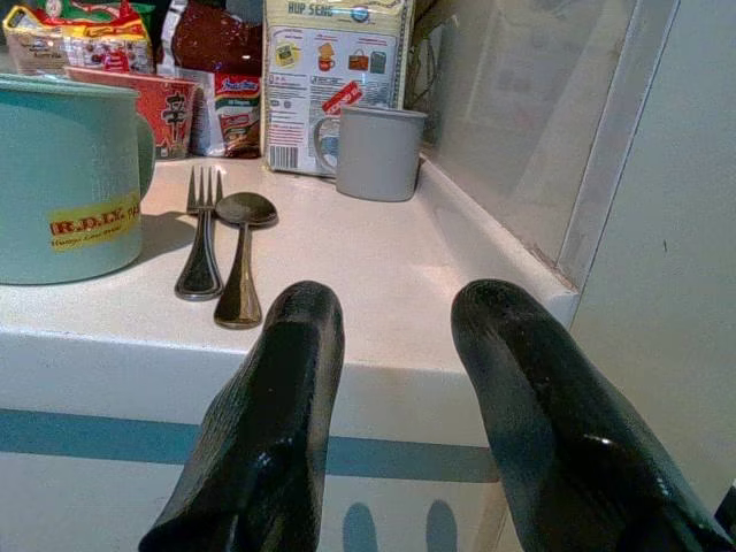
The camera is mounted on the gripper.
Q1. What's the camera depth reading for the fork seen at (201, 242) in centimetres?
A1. Looks like 26.1 cm.

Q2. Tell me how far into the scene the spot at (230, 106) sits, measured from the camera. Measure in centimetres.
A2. About 55.0 cm.

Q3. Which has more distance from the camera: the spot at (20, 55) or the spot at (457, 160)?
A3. That's the spot at (20, 55).

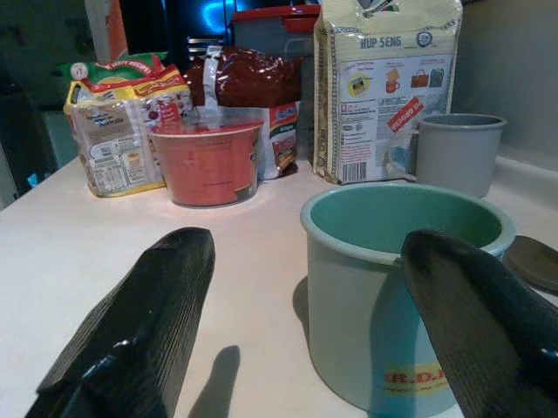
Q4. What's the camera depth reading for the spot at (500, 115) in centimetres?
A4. Looks like 39.2 cm.

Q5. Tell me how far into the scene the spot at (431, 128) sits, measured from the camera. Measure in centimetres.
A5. About 36.8 cm.

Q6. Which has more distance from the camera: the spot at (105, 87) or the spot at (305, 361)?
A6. That's the spot at (105, 87).

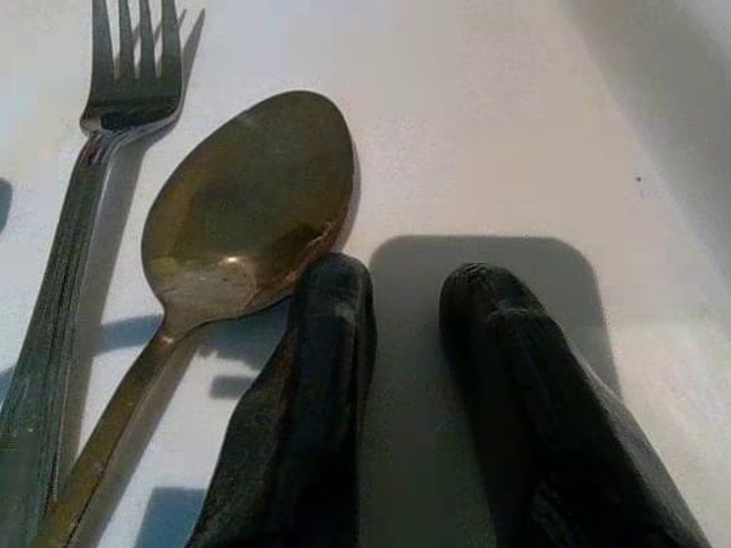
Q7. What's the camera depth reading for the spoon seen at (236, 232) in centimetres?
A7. Looks like 10.2 cm.

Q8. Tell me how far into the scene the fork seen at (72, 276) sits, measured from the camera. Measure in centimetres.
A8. About 10.7 cm.

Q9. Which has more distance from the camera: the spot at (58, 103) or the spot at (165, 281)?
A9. That's the spot at (58, 103).

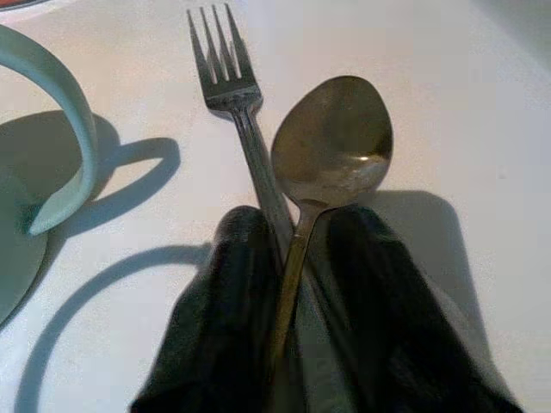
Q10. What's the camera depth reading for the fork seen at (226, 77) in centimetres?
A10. Looks like 16.0 cm.

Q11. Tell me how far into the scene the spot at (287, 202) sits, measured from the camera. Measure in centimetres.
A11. About 12.0 cm.

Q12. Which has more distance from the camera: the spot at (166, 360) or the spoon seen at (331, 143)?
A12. That's the spoon seen at (331, 143).

